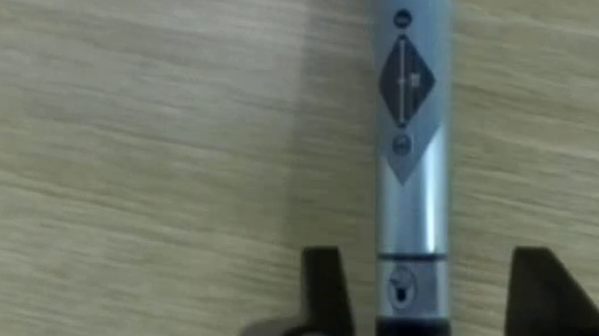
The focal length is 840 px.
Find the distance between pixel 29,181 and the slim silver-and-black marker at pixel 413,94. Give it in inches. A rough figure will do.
4in.
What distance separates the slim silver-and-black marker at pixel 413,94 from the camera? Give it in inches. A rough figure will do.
7in.
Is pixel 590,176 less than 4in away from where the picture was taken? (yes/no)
No.
